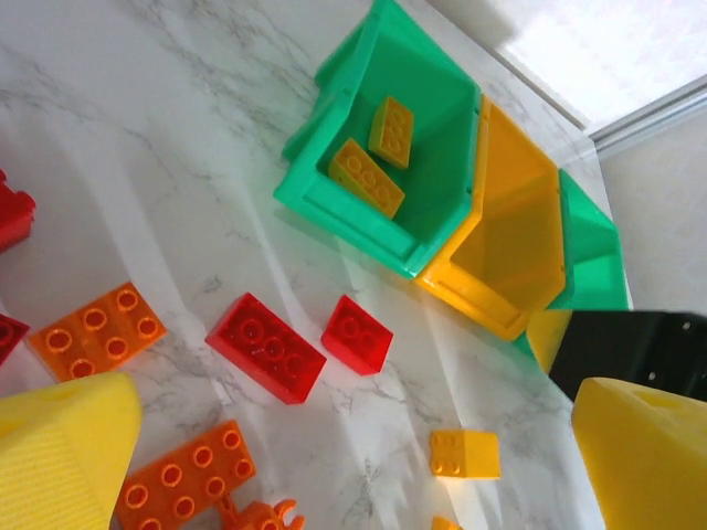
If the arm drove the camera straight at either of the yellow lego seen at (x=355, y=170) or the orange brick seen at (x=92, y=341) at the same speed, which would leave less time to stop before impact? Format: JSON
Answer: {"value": "the orange brick"}
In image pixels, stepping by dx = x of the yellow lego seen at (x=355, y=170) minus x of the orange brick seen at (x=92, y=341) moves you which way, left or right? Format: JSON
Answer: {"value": "right"}
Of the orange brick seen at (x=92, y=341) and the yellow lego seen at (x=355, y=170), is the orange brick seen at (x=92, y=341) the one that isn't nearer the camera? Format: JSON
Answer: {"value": "no"}
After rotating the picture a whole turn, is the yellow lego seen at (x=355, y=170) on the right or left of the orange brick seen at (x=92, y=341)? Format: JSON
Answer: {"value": "right"}
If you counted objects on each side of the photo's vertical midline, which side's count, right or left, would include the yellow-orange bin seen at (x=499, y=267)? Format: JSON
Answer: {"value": "right"}
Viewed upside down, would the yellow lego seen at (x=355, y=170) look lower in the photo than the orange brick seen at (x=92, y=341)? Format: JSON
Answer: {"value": "yes"}
